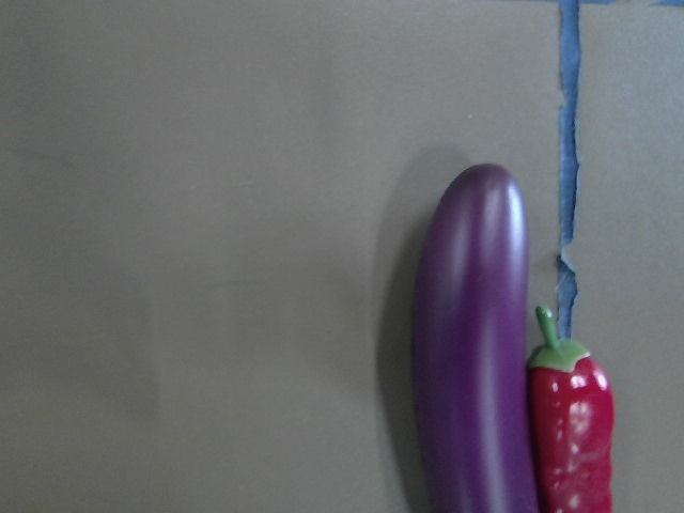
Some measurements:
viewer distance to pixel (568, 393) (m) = 0.177
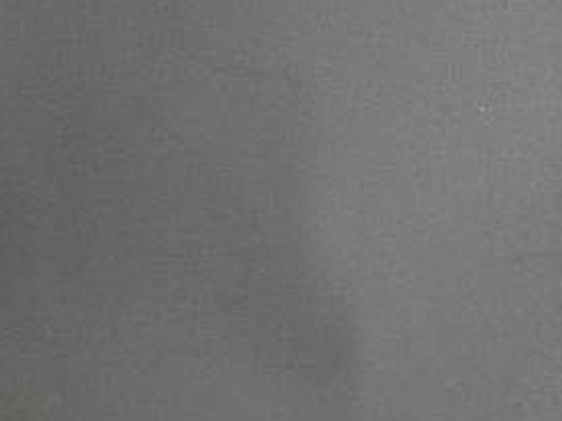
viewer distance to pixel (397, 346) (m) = 0.234
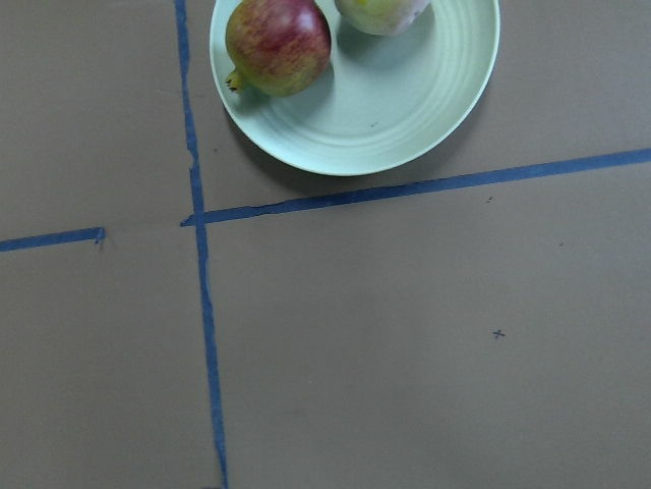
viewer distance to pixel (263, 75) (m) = 0.345
